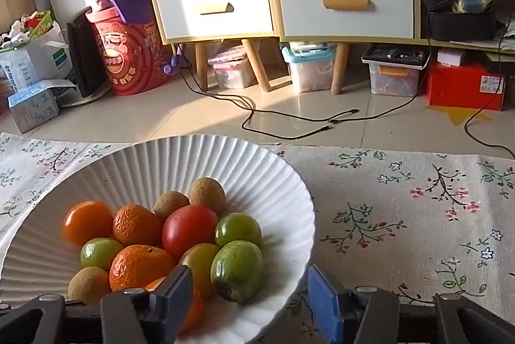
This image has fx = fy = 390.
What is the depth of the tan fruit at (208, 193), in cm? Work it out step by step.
Actual size ~ 2.4 cm
Edge pixels: (190, 187), (224, 200)
Size in the image = sqrt((224 - 190)**2 + (200 - 187)**2) = 36 px
Depth = focal length * actual size / size in the image = 390 * 2.4 / 36 = 26.0 cm
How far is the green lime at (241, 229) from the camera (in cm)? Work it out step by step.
Actual size ~ 2.5 cm
Edge pixels: (215, 230), (260, 229)
Size in the image = sqrt((260 - 215)**2 + (230 - 229)**2) = 45 px
Depth = focal length * actual size / size in the image = 390 * 2.5 / 45 = 21.7 cm
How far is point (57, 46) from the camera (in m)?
1.408
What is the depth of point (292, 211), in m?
0.226
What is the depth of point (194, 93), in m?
1.257
